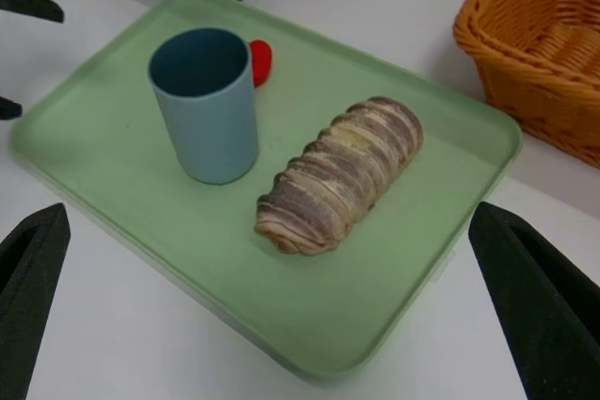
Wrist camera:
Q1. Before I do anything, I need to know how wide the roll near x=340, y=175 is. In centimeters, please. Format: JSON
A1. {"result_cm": 6.7}

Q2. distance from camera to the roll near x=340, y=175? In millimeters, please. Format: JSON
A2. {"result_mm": 370}

